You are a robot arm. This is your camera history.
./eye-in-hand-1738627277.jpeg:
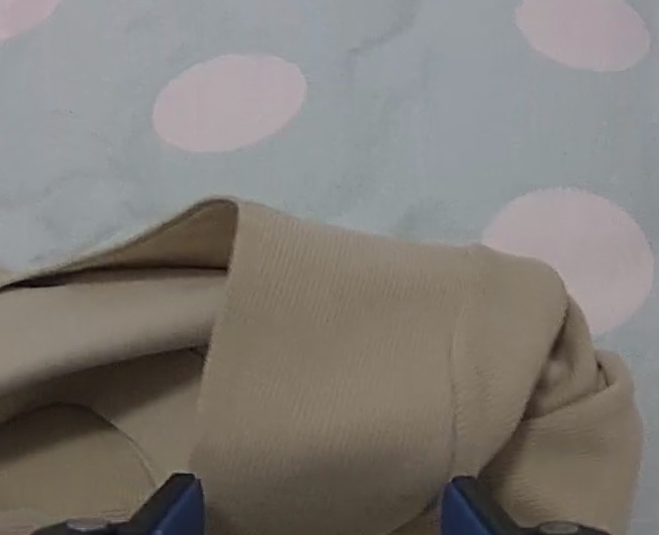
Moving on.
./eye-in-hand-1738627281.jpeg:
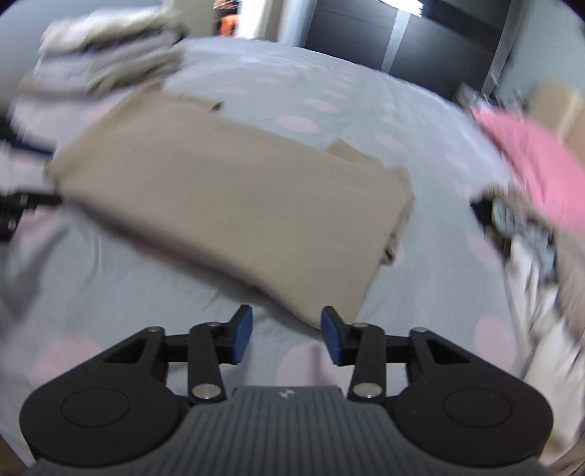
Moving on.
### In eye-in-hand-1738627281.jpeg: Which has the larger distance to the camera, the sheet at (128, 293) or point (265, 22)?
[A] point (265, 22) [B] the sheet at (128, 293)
[A] point (265, 22)

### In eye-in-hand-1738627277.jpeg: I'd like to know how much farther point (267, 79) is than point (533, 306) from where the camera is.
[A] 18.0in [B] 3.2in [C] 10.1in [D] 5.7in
[D] 5.7in

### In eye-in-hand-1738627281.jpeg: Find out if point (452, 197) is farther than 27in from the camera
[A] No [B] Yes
[A] No

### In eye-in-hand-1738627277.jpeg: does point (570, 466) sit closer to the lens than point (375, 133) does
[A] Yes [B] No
[A] Yes

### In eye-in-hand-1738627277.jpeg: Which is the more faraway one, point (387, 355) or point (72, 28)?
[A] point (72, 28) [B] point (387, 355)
[A] point (72, 28)

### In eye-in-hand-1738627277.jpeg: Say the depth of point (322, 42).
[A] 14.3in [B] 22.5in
[A] 14.3in

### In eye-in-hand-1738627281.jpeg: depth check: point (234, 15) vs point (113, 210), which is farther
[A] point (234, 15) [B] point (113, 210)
[A] point (234, 15)

